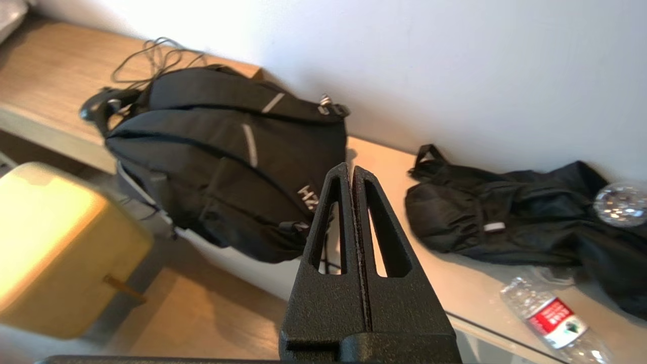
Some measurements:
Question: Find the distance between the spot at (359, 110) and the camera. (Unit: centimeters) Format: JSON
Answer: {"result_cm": 77.6}

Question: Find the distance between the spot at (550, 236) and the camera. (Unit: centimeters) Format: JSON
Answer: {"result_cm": 53.6}

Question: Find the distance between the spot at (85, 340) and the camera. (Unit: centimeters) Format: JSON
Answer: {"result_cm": 119.4}

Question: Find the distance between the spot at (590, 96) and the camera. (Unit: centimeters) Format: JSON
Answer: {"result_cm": 52.4}

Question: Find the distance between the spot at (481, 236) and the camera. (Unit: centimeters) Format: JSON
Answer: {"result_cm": 58.9}

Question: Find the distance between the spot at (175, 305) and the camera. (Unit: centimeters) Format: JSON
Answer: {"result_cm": 122.6}

